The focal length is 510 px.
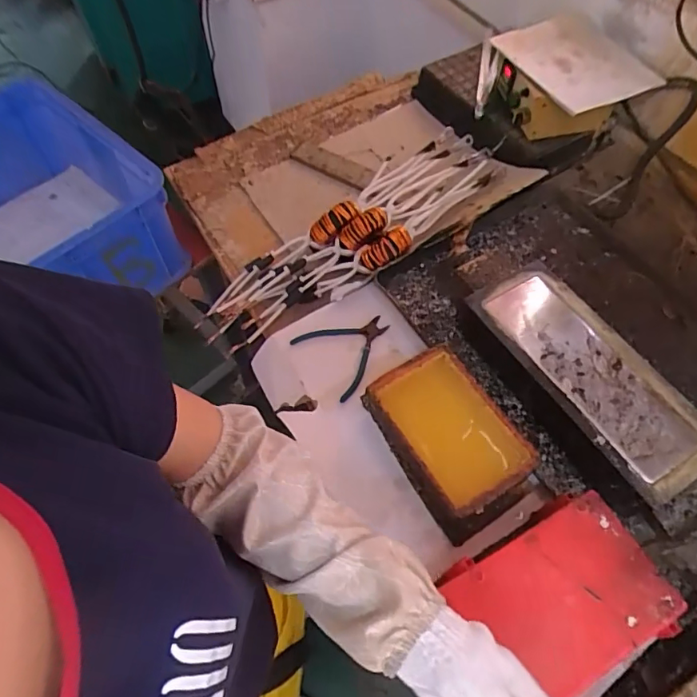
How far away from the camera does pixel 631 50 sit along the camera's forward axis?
0.926 metres

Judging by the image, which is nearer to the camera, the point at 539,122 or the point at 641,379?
the point at 641,379

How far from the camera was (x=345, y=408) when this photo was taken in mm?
723

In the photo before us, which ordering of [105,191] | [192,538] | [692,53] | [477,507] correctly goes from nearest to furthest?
[192,538], [477,507], [692,53], [105,191]

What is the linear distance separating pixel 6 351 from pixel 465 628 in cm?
33.9

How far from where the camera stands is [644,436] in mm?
608

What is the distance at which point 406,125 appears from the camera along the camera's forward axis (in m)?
1.066

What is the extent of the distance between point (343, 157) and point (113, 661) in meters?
0.963

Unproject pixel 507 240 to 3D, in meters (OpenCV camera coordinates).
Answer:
(0.273, -0.185, 0.878)

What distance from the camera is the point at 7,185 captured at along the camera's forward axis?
109.3cm

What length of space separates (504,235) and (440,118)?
0.350 meters

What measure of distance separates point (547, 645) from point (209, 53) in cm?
214.8

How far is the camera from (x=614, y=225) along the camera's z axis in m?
0.882

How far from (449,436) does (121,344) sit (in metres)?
0.472

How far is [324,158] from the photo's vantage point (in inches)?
40.37

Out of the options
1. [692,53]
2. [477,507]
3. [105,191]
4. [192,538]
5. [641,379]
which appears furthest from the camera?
[105,191]

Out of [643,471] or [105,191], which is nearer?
[643,471]

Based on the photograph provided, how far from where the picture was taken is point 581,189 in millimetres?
945

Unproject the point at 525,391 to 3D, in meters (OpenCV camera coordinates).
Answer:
(0.258, 0.062, 0.745)

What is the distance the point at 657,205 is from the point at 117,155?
3.165 feet

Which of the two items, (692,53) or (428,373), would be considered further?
(692,53)

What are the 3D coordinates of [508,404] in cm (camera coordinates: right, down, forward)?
(22.6, 7.8, 71.9)

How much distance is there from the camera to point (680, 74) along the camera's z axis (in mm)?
867
